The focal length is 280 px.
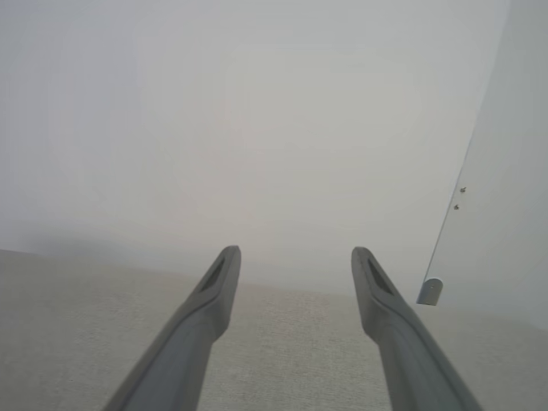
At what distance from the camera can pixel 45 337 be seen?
0.31 m

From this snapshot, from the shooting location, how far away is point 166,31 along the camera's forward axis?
0.46 meters

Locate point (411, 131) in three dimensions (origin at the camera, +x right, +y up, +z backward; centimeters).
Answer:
(23.2, 12.6, -46.2)

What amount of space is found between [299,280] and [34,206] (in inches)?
23.52

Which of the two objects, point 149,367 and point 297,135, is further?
point 297,135

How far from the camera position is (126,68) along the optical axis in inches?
19.40

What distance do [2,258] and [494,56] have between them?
85.3 centimetres

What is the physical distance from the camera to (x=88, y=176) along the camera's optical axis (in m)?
0.58

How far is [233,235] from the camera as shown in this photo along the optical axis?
589 mm

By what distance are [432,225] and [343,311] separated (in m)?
0.27

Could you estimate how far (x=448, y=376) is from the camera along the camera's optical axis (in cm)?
5.7

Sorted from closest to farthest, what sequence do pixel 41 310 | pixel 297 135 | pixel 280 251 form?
pixel 41 310
pixel 297 135
pixel 280 251

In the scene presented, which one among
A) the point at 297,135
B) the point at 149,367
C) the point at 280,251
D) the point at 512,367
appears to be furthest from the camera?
the point at 280,251

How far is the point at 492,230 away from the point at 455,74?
305 mm

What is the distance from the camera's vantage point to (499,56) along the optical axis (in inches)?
15.87

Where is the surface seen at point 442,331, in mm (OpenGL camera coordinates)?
(216, -162, -347)

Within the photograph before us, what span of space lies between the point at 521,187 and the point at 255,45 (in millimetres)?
528

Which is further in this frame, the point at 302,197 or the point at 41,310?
the point at 302,197

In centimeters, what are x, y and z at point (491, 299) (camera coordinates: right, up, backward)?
(46.7, -20.2, -57.1)

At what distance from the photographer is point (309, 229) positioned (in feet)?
1.84

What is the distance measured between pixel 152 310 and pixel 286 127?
34.5 cm

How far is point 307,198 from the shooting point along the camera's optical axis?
0.54 meters
